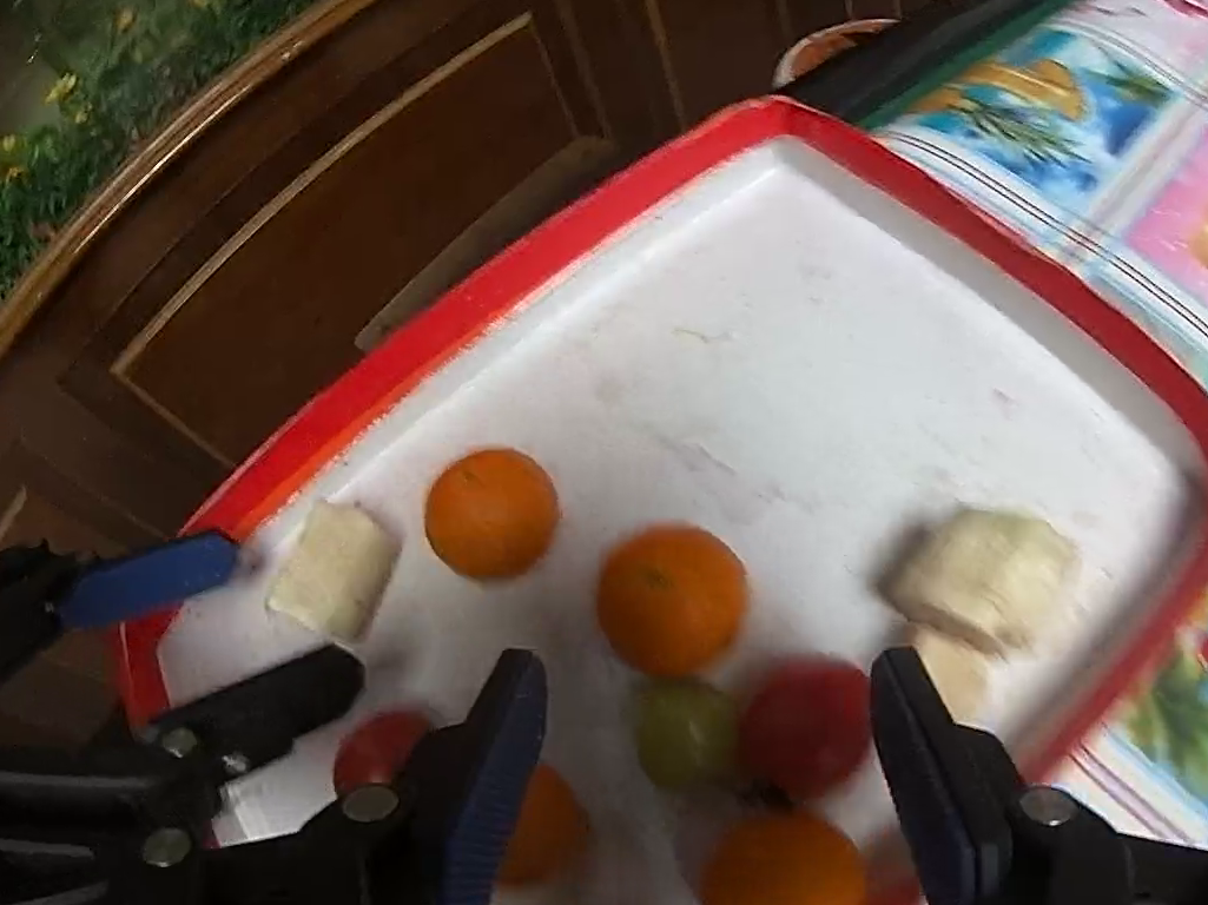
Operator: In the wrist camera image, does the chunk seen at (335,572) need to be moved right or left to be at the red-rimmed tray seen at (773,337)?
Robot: Right
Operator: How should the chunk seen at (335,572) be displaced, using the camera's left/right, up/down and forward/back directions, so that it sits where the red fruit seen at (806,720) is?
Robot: Right by 11.9 centimetres; down by 2.5 centimetres; back by 3.3 centimetres
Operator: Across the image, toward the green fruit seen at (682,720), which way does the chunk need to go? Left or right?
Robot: Right
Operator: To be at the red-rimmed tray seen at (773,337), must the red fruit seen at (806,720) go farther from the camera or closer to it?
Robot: Farther
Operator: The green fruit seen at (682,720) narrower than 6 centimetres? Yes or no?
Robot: Yes
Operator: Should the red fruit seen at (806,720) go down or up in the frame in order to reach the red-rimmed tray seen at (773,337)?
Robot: Up
